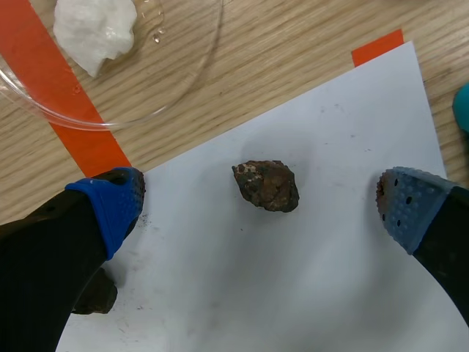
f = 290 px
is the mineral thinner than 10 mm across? No
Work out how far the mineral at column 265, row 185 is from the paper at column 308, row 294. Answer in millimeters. Roughly 70 mm
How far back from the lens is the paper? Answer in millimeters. Roughly 141 mm
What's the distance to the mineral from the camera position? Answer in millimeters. Roughly 103 mm
